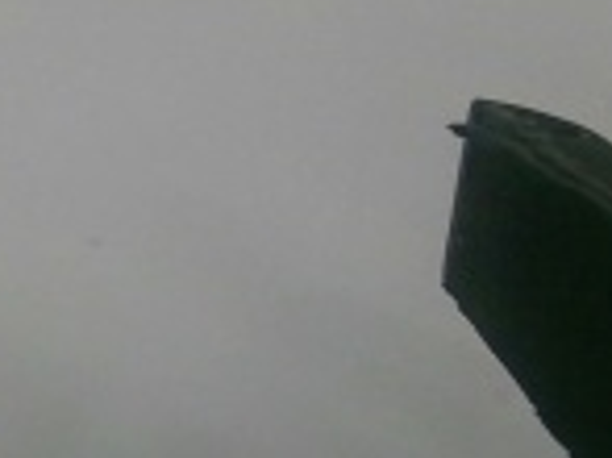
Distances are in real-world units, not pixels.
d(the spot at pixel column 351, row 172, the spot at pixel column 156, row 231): 44 millimeters
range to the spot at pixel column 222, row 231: 185 millimeters
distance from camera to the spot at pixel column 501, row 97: 221 millimeters
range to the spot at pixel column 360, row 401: 163 millimeters
